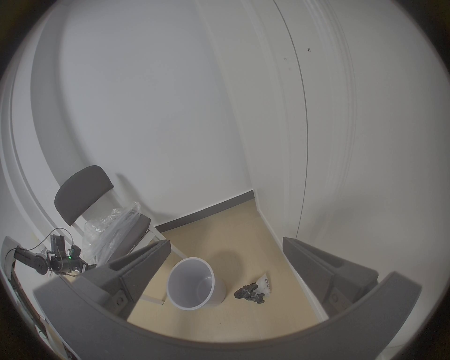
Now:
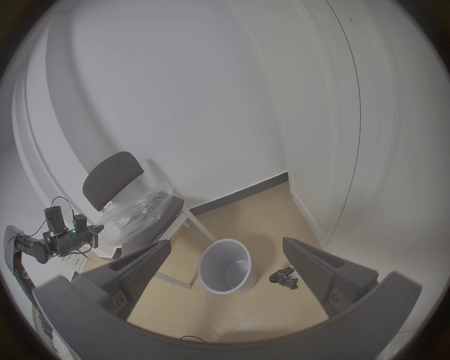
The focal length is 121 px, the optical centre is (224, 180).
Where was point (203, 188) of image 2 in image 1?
[172, 204]
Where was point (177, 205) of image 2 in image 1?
[144, 224]
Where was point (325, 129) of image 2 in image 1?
[278, 160]
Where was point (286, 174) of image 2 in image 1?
[252, 191]
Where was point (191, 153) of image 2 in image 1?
[161, 170]
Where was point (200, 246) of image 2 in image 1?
[169, 263]
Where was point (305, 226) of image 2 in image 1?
[271, 242]
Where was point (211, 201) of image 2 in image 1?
[181, 217]
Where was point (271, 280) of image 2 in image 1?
[236, 296]
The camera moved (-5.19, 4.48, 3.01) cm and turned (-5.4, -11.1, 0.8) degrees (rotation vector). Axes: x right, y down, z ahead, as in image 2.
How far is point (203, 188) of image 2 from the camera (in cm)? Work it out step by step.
Same point in image 1: (172, 204)
Lens distortion: small
Corrected for the turn = (172, 204) rotated by (5.4, 11.1, -0.8) degrees = (199, 192)
Disparity in x = 199 - 203 = -4 px, too small to triangulate
Estimated depth: about 93.8 cm
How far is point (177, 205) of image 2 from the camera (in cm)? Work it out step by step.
Same point in image 1: (144, 224)
Lens distortion: too large to triangulate
Estimated depth: about 51.9 cm
